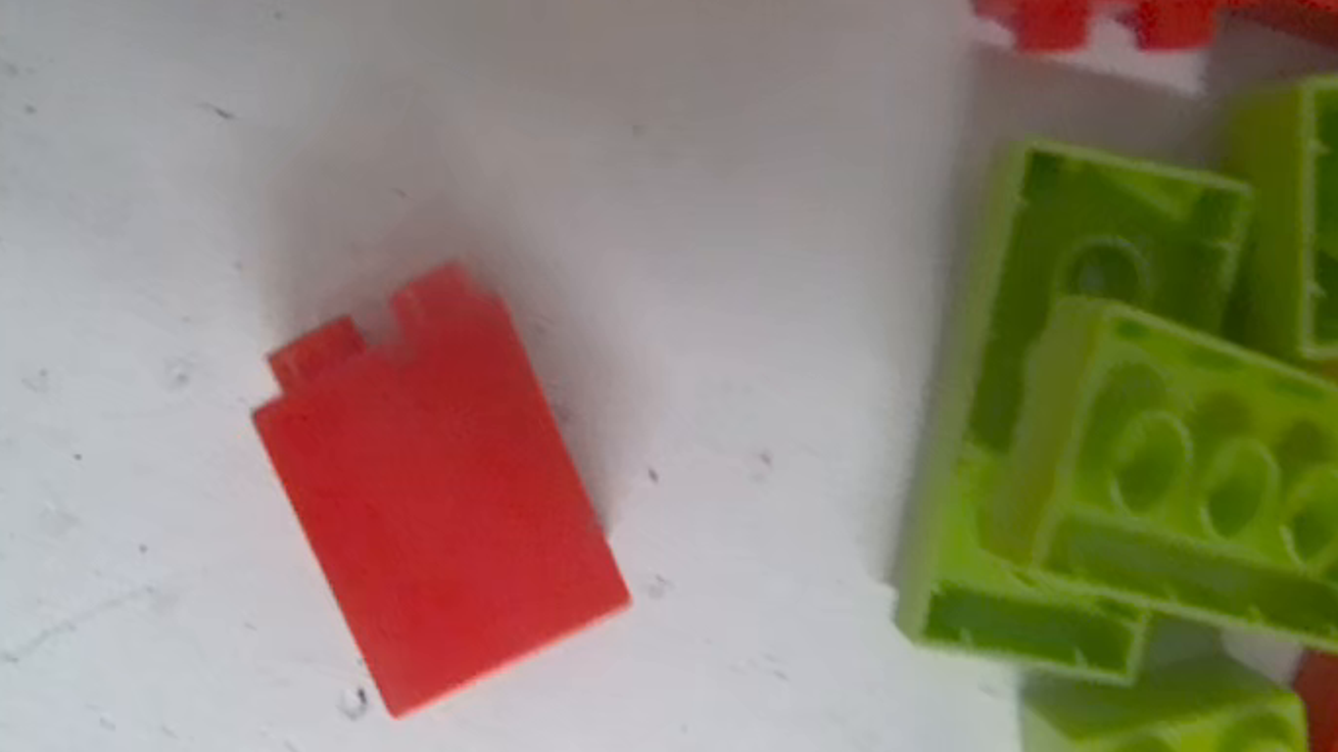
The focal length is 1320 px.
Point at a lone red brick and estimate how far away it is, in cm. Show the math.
Pixel: (439, 492)
Edge pixels: (308, 544), (559, 428)
Span in the image = √((559 - 308)² + (544 - 428)²) = 277 px
True span ≈ 3.2 cm
Depth = focal length × true span / span in the image = 1320 × 3.2 / 277 = 15.2 cm
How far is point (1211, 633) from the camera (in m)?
0.192
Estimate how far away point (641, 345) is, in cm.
18.3
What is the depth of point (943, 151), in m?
0.181
